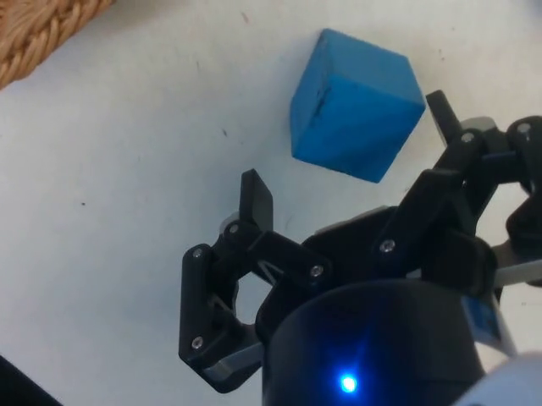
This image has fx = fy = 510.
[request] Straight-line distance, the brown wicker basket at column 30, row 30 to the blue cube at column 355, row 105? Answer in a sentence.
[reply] My estimate is 137mm.
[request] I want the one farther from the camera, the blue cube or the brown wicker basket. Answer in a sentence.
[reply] The blue cube is the more distant one.
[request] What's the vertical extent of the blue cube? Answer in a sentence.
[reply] Its top is 50mm up.
